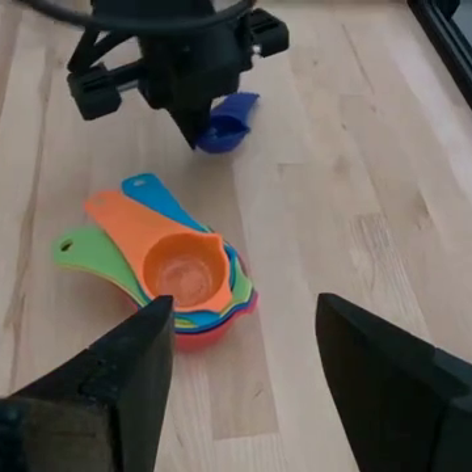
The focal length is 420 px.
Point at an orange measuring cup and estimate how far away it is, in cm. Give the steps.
Pixel: (176, 256)
Edge pixels: (141, 289), (172, 220)
Size in pixels = √((172 - 141)² + (289 - 220)²) = 76 px
Physical size ≈ 5.4 cm
Distance = focal length · physical size / size in pixels = 420 · 5.4 / 76 = 29.8 cm
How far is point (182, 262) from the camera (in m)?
0.297
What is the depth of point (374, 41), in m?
0.552
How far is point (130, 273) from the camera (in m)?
0.283
